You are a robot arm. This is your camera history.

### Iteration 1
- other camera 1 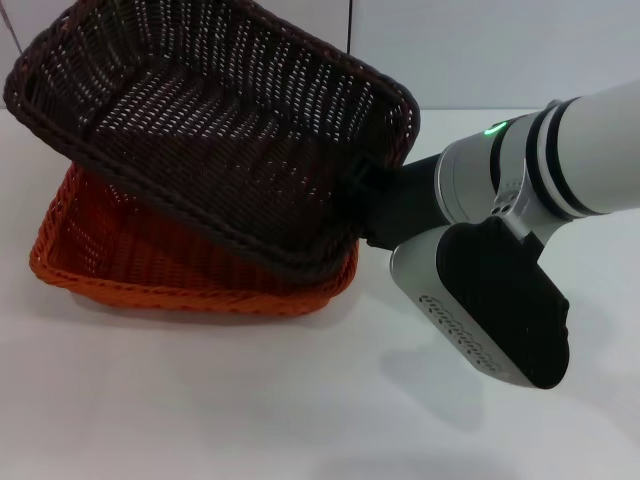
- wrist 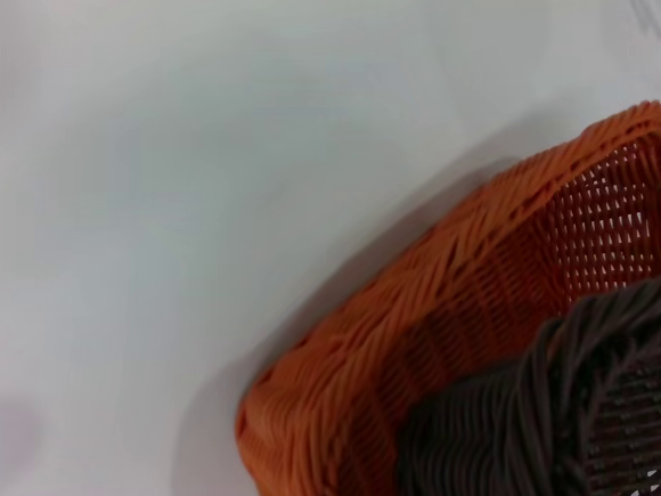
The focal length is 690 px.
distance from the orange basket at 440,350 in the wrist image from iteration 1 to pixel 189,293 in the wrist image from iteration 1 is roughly 15.6 cm

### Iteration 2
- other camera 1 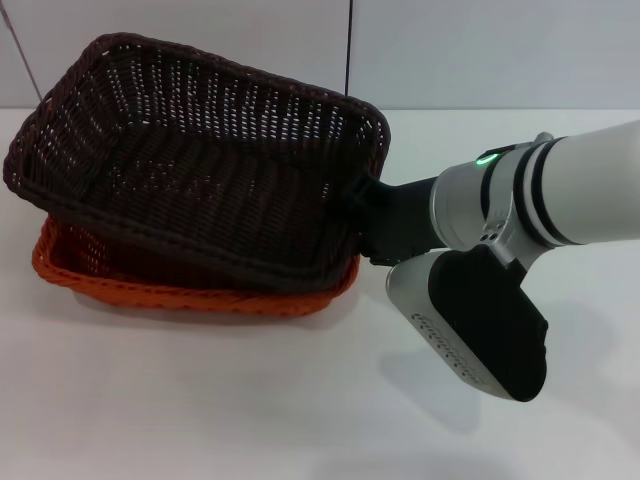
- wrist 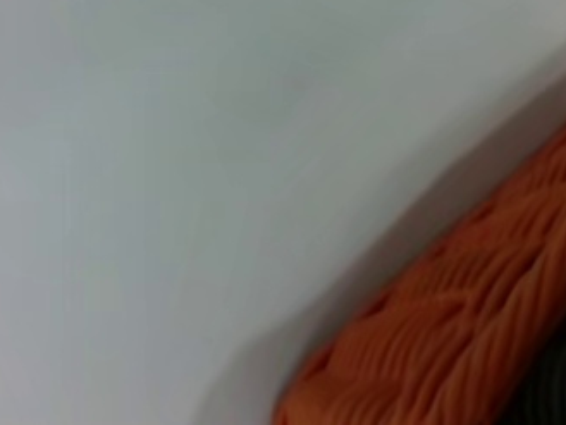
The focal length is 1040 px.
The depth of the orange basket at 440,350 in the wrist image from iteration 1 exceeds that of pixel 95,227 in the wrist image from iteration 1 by 12.6 cm.

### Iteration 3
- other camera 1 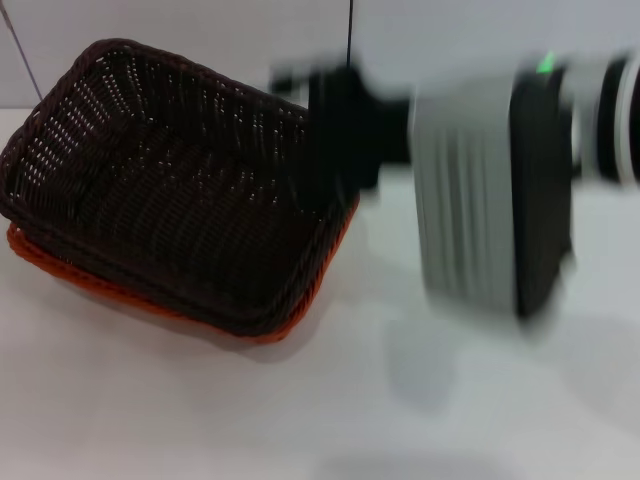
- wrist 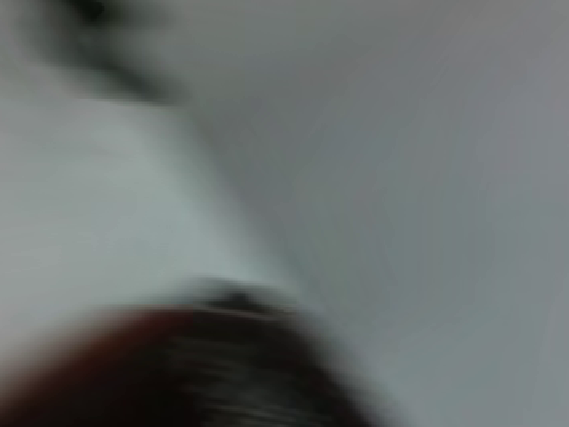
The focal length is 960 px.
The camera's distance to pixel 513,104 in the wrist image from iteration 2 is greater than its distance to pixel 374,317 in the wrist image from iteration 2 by 4.9 cm.
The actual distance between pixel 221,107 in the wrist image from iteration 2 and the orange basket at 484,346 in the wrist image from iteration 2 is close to 9.2 cm.
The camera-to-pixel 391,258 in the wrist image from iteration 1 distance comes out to 35.5 cm.
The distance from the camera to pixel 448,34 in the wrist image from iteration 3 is 71.4 cm.
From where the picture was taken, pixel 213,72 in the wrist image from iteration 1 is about 27.4 cm away.
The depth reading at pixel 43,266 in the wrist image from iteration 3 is 51.0 cm.
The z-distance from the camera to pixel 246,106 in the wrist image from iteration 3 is 76.8 cm.
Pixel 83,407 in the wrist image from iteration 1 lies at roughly 25.3 cm from the camera.
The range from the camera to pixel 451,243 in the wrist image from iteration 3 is 73.9 cm.
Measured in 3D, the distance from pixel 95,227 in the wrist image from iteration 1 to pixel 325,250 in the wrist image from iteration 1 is 11.1 cm.
